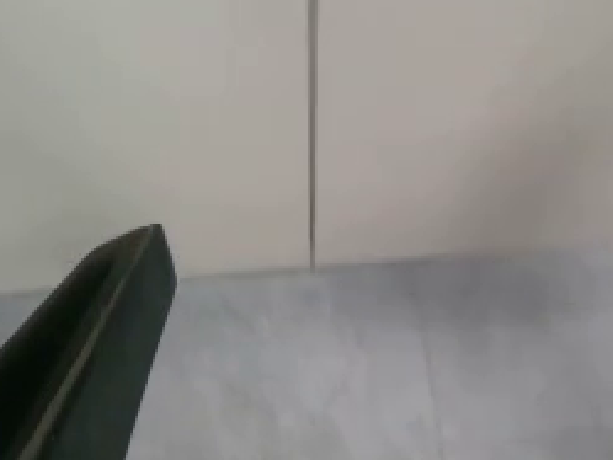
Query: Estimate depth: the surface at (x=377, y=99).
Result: 60.2 centimetres.
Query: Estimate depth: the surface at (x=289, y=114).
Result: 60.5 centimetres.
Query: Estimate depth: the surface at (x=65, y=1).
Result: 49.4 centimetres.
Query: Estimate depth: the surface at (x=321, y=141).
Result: 64.2 centimetres.
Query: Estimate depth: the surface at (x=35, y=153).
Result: 62.4 centimetres.
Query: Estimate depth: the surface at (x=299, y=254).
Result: 80.4 centimetres.
